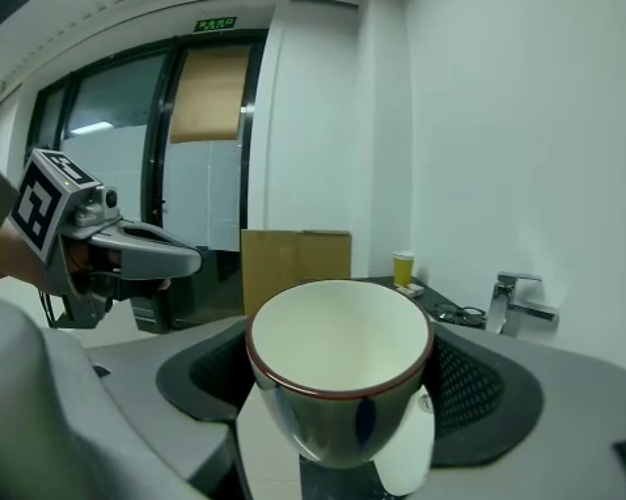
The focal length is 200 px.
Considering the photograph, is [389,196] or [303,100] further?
[303,100]

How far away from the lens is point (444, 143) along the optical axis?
21.85 inches

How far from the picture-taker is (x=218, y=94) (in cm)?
123.8

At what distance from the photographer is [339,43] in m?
0.901

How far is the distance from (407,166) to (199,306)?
6.270 ft

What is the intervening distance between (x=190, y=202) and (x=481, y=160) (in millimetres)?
1764

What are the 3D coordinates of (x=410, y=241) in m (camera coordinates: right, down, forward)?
(0.453, -0.033, 0.853)

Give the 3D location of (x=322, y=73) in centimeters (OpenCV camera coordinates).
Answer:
(2.5, -108.7, 95.7)

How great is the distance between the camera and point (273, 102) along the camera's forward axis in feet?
3.273

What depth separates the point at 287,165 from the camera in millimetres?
1094

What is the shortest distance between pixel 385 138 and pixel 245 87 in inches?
49.35

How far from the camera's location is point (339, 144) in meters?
1.071

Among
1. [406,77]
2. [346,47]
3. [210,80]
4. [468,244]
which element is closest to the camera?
[468,244]

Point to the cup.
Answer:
(339, 351)

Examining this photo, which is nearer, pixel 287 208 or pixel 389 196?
pixel 389 196

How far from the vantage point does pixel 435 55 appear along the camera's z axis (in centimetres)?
48.0

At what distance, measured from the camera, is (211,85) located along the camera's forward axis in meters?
1.214
